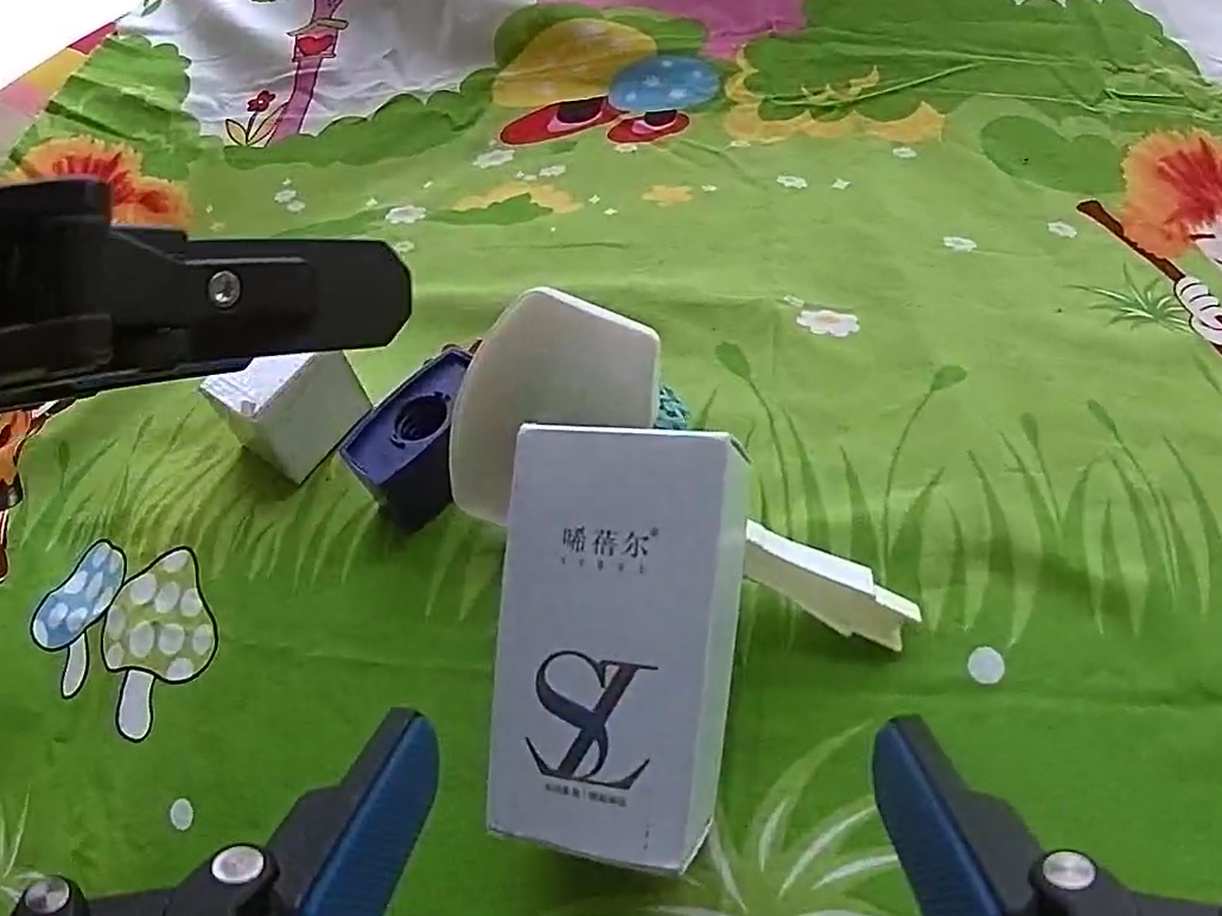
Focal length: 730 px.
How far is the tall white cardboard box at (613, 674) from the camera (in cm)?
13.9
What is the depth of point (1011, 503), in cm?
18.9
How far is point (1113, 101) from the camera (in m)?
0.266
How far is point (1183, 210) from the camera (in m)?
0.244
